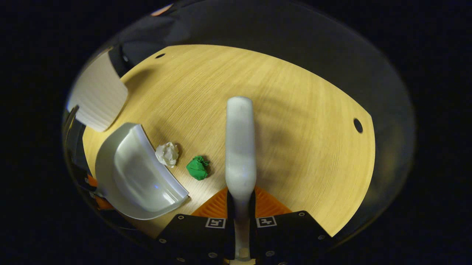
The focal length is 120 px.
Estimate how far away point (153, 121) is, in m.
0.204
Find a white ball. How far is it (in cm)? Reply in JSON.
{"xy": [167, 154], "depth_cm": 15.9}
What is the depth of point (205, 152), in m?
0.182
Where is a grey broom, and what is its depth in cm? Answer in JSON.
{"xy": [240, 143], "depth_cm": 12.3}
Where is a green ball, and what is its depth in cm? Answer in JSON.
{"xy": [197, 168], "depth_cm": 15.1}
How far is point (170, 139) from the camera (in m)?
0.189
